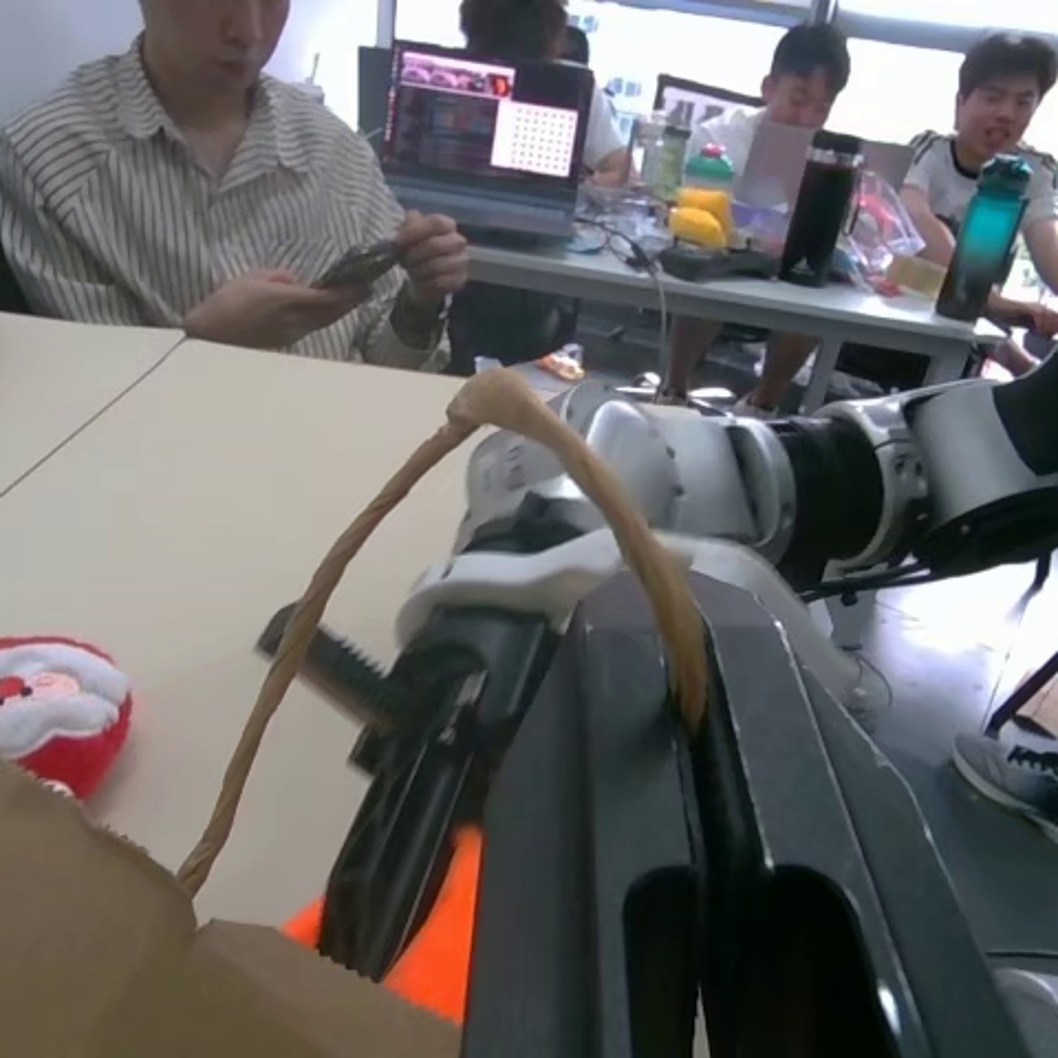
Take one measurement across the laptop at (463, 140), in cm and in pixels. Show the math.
True span ≈ 27.4 cm
Edges: (385, 129), (579, 157)
Apparent span = √((579 - 385)² + (157 - 129)²) = 196 px
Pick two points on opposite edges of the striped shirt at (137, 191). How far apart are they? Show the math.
True span ≈ 37.0 cm
Edges: (3, 238), (343, 121)
Apparent span = √((343 - 3)² + (238 - 121)²) = 360 px
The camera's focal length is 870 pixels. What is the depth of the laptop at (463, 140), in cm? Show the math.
Distance = focal length · true span / apparent span = 870 · 27.4 / 196 = 121.6 cm
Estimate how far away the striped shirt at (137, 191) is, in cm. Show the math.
Distance = focal length · true span / apparent span = 870 · 37.0 / 360 = 89.4 cm
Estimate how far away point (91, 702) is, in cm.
32.5
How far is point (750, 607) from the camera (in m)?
0.08
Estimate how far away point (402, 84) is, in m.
1.18
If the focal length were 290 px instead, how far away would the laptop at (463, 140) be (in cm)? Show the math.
Distance = focal length · true span / apparent span = 290 · 27.4 / 196 = 40.5 cm
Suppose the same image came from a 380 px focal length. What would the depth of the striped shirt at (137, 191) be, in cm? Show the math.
Distance = focal length · true span / apparent span = 380 · 37.0 / 360 = 39.1 cm
